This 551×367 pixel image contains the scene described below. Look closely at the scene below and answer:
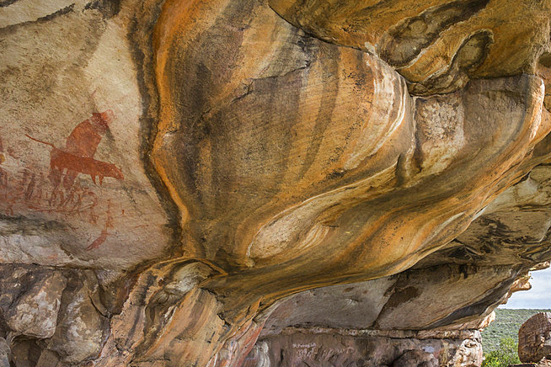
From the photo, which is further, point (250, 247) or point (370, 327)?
point (370, 327)

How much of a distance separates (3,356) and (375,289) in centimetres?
768

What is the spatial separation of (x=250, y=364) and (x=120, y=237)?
574 cm

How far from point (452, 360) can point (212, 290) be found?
32.4 feet

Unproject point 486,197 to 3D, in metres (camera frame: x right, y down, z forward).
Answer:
(2.57, 0.17, 5.92)

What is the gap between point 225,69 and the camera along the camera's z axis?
368 centimetres

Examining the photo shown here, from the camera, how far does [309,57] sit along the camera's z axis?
3722mm

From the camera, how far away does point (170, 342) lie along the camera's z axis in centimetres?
560

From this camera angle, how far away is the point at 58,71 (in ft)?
12.1

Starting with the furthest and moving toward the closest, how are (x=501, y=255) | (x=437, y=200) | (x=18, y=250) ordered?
(x=501, y=255) → (x=437, y=200) → (x=18, y=250)

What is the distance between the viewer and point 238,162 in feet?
13.4

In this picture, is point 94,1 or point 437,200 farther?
point 437,200

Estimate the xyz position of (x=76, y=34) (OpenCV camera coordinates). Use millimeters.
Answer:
(-1343, -1014, 3556)

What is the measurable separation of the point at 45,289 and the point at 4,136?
1.24 meters

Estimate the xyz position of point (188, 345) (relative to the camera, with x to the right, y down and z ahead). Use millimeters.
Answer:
(-947, 1793, 5801)

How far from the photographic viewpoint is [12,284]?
13.5ft

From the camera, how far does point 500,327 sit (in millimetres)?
32926

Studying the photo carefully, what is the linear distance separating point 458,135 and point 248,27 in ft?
7.45

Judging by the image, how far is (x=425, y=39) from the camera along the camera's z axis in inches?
153

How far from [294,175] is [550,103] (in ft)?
10.1

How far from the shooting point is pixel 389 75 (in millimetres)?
3927

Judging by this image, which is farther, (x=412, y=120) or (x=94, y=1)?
(x=412, y=120)

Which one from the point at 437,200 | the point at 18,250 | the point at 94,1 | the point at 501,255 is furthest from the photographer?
the point at 501,255
